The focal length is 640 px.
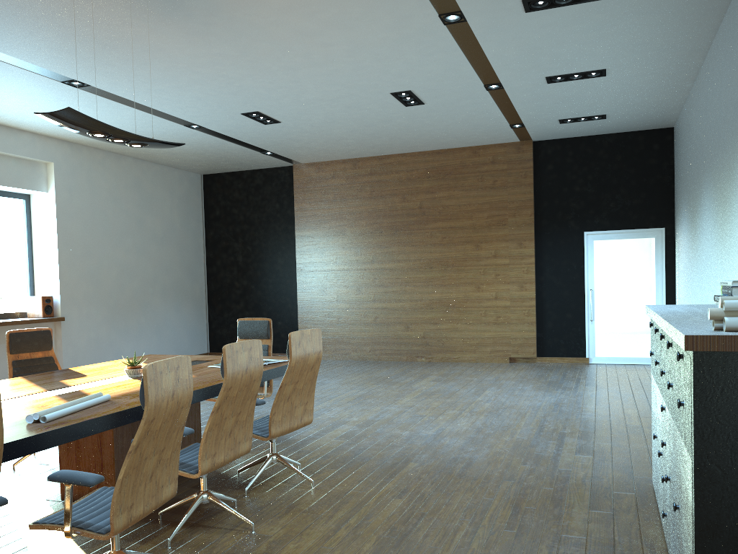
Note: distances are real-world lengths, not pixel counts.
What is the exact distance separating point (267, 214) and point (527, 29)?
7488 mm

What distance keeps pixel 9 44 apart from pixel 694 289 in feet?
25.9

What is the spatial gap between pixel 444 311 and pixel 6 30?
25.1 feet

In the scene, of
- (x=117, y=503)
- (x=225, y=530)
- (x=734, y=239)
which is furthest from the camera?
(x=734, y=239)

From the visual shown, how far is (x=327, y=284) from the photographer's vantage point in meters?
12.0

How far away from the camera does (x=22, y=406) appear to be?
3619mm

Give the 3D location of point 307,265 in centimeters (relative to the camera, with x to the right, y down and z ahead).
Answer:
(-117, -77, 1211)

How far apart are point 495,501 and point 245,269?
30.7 feet

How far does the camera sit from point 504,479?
4596mm

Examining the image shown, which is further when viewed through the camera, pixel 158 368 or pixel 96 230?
pixel 96 230

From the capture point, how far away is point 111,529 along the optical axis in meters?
2.71

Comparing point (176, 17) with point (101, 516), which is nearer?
point (101, 516)

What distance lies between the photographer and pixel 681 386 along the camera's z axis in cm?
256

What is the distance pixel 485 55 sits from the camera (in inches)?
256

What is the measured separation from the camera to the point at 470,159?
10930 millimetres

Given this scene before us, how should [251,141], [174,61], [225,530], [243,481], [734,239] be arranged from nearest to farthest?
1. [225,530]
2. [243,481]
3. [734,239]
4. [174,61]
5. [251,141]

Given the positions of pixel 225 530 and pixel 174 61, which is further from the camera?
pixel 174 61

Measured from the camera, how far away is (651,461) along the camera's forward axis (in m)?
4.94

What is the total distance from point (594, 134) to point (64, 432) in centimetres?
946

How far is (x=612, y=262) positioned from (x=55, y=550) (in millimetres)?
9085

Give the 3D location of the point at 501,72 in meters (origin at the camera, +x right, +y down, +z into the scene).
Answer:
(1.47, -2.58, 7.05)

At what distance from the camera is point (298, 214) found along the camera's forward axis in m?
12.1

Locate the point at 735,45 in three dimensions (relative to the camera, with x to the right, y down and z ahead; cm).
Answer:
(300, -214, 522)
